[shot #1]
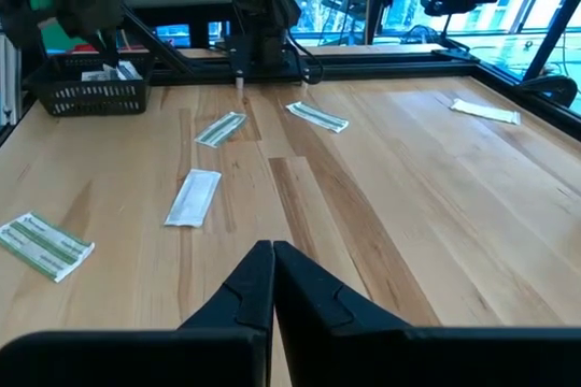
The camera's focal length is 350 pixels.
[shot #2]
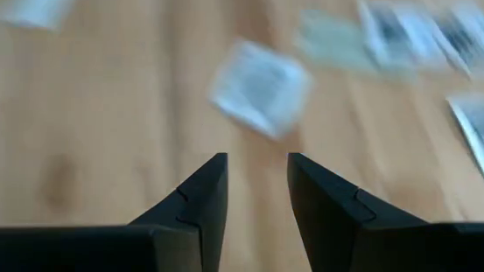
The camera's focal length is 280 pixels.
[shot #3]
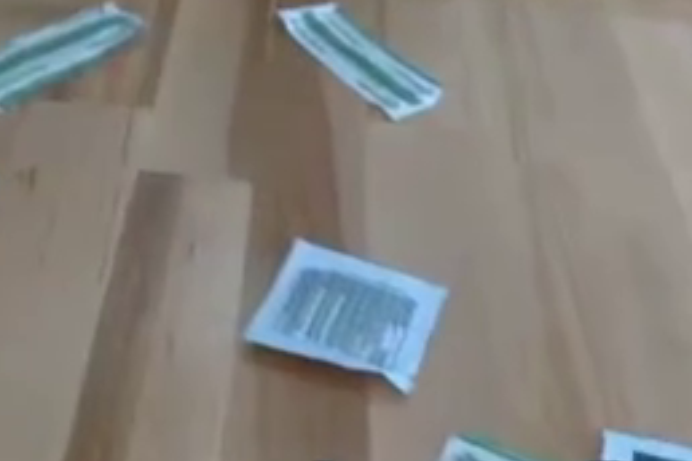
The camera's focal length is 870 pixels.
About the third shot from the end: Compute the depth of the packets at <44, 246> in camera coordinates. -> About 295 millimeters
